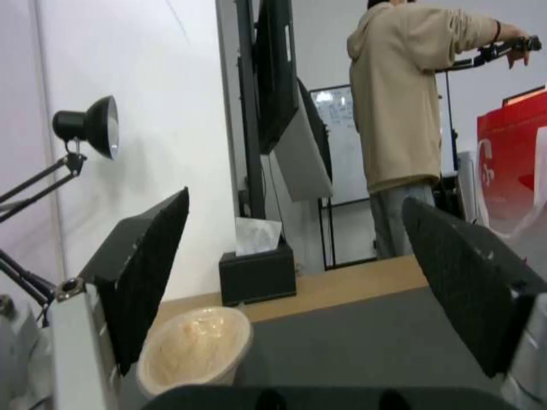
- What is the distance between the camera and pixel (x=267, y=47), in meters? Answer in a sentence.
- The camera is separated from pixel (x=267, y=47) by 0.974 m.
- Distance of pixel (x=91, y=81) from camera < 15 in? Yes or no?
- no
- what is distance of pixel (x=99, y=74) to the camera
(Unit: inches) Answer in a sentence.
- Looking through the camera, pixel (x=99, y=74) is about 33.8 in away.
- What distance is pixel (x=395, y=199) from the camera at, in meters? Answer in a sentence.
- Pixel (x=395, y=199) is at a depth of 1.315 m.
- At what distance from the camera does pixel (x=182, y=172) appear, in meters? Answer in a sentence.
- From the lens, pixel (x=182, y=172) is about 0.882 m away.
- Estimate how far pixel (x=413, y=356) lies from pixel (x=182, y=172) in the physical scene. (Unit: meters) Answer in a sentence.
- The distance separating pixel (x=182, y=172) and pixel (x=413, y=356) is roughly 0.729 m.
